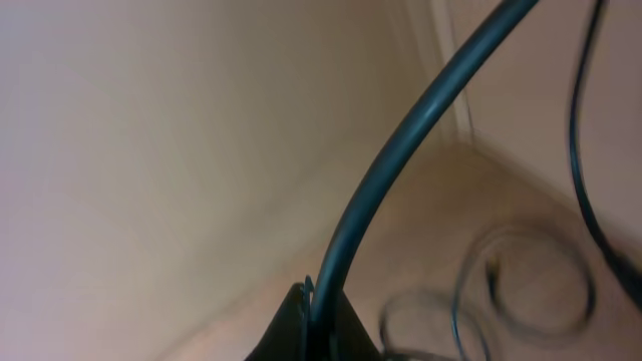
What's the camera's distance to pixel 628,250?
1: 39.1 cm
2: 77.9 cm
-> 1
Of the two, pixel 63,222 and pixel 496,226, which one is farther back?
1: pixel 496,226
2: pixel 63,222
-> 1
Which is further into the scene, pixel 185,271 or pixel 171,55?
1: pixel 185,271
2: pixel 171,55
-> 1
